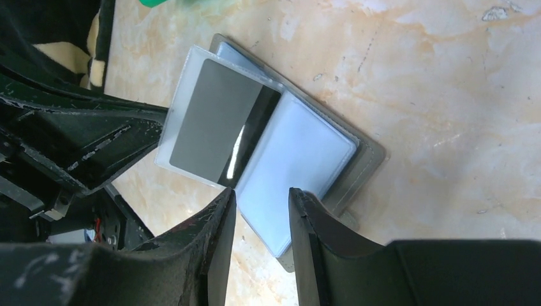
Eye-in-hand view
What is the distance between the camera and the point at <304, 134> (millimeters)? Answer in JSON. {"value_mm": 164}
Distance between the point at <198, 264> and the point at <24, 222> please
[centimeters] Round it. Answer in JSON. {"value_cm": 39}
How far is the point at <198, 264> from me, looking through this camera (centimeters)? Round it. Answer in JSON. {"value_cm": 7}
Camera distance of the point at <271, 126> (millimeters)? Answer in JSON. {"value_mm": 182}
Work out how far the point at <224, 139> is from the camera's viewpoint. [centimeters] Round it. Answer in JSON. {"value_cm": 19}
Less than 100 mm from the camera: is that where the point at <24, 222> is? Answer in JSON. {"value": false}
